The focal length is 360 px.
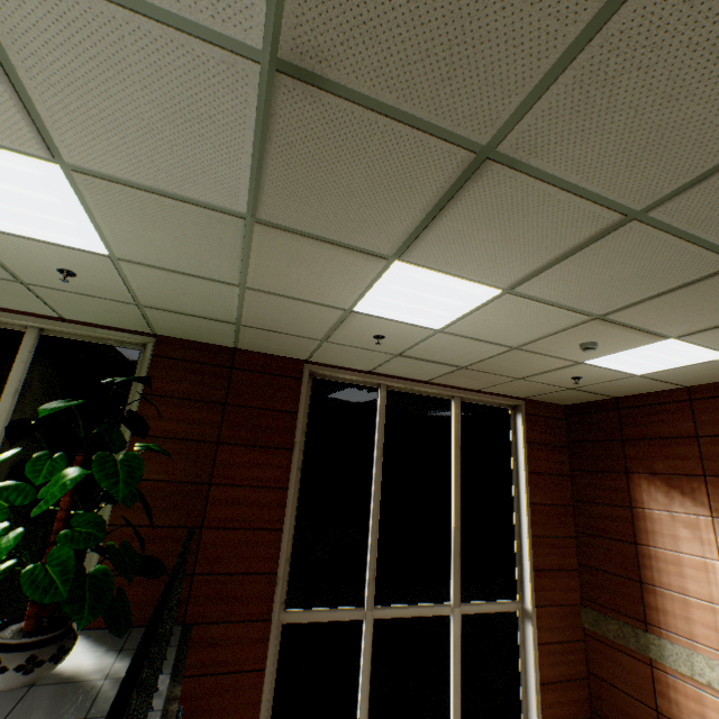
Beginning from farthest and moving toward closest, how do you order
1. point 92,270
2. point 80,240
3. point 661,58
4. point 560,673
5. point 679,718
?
1. point 560,673
2. point 679,718
3. point 92,270
4. point 80,240
5. point 661,58

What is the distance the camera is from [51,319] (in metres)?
4.33

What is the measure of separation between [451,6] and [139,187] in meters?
1.84

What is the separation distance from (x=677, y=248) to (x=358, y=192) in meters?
2.00

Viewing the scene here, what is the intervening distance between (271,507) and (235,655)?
161 cm

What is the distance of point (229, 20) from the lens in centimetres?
125

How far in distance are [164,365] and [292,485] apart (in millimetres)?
2286

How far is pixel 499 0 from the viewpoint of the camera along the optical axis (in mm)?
1143

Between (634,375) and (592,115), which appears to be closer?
(592,115)

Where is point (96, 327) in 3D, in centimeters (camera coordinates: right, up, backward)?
(-328, 40, -447)

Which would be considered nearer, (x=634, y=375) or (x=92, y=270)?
(x=92, y=270)

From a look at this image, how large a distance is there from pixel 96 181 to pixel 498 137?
2185 millimetres

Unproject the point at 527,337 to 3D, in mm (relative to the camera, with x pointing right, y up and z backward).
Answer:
(1767, 231, -3783)

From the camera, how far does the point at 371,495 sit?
5.32m

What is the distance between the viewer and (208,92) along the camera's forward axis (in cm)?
151

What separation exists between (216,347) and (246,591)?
3.07 m

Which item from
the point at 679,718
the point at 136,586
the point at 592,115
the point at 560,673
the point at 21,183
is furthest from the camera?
the point at 560,673

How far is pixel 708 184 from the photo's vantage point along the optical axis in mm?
1752

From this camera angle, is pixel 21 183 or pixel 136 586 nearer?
pixel 21 183

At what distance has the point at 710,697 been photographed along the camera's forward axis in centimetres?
427

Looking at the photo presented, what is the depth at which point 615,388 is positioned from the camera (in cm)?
539

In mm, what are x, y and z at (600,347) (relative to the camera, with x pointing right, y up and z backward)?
(2609, 128, -3893)

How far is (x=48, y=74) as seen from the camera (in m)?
1.49
